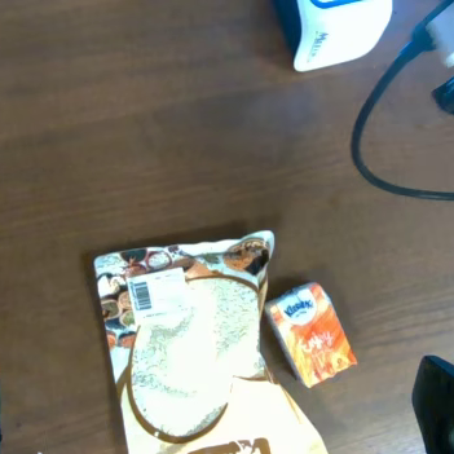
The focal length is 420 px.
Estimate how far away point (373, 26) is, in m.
0.39
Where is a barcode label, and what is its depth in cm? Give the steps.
Pixel: (158, 289)
Endpoints: (131, 303), (188, 292)
Apparent size = sqrt((188 - 131)^2 + (303 - 292)^2) = 58 px
True size ≈ 4.9 cm
Depth = focal length * true size / apparent size = 420 * 4.9 / 58 = 35.5 cm
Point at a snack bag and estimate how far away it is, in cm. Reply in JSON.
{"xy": [212, 414], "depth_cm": 34.1}
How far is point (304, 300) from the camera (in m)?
0.36
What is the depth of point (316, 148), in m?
0.41
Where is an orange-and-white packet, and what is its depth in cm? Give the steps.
Pixel: (304, 321)
Endpoints: (290, 291), (332, 376)
Apparent size = sqrt((332 - 290)^2 + (376 - 291)^2) = 95 px
True size ≈ 7.7 cm
Depth = focal length * true size / apparent size = 420 * 7.7 / 95 = 34.0 cm
